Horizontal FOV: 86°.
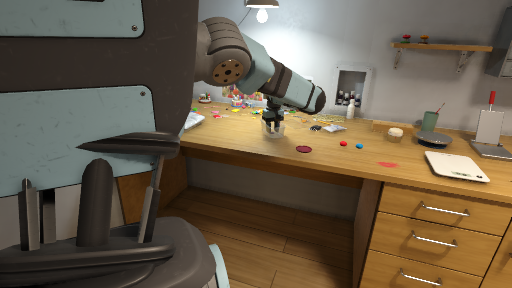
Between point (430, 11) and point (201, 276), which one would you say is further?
point (430, 11)

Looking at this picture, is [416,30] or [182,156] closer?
[416,30]

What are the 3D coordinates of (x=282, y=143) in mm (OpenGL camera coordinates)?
(123, 2, -1269)

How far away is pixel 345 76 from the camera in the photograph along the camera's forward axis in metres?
1.690

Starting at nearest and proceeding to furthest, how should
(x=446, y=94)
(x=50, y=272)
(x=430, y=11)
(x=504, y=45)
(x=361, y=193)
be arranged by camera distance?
(x=50, y=272)
(x=504, y=45)
(x=430, y=11)
(x=446, y=94)
(x=361, y=193)

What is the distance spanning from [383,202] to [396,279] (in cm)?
38.1

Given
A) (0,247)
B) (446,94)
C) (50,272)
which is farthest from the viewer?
(446,94)

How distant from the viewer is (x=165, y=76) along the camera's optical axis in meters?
0.428

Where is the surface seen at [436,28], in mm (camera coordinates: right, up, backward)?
(914, 585, -1388)

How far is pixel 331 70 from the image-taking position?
1624 millimetres

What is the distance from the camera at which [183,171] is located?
221.1cm

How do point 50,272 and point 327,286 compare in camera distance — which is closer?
point 50,272

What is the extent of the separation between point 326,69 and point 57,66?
4.857 ft

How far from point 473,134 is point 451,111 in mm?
160

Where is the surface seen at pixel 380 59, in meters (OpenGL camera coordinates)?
(0.691, 0.469, -1.519)

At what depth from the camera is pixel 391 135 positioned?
51.45 inches

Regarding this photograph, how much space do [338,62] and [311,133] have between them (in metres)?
0.503

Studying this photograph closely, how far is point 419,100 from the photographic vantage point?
5.014ft

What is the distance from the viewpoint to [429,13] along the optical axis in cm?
137.5

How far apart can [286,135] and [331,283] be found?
0.827 metres

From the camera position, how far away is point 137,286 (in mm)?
389

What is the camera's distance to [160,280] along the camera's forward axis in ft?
1.307

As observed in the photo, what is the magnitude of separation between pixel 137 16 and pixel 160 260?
363mm
